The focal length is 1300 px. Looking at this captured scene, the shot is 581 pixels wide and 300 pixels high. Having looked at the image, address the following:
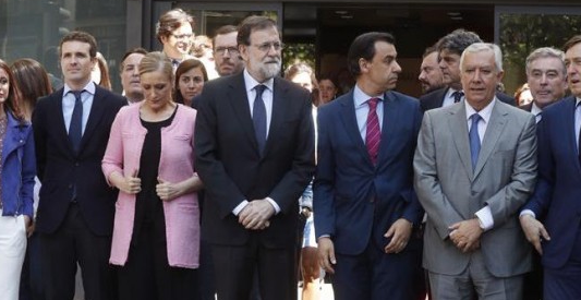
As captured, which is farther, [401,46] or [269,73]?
[401,46]

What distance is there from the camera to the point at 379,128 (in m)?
8.05

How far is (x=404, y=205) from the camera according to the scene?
800 cm

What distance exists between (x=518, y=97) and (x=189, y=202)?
14.3 ft

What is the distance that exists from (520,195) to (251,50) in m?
1.87

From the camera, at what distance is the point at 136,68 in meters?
9.74

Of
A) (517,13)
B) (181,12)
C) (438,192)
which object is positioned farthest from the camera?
(517,13)

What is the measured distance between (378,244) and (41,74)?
9.94ft

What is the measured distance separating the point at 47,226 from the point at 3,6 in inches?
258

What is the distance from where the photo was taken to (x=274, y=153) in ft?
26.0

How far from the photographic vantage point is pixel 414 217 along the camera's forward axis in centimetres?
794

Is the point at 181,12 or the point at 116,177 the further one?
the point at 181,12

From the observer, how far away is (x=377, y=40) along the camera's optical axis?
8.19 m

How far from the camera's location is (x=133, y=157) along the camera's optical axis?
27.6 ft

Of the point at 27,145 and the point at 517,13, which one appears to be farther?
the point at 517,13

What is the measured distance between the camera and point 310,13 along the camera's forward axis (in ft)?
51.9

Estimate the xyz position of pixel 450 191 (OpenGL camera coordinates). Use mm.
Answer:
(951, -246, -7734)

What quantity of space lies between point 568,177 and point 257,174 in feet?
6.09

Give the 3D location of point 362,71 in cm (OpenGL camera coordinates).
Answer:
(45, 49, -818)

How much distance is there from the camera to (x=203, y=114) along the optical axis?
807 cm

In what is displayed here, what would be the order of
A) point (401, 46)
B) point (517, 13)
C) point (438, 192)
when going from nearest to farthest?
1. point (438, 192)
2. point (517, 13)
3. point (401, 46)

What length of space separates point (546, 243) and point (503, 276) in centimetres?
37

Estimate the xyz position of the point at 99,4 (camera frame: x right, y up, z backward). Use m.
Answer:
(-2.08, 1.58, -14.21)
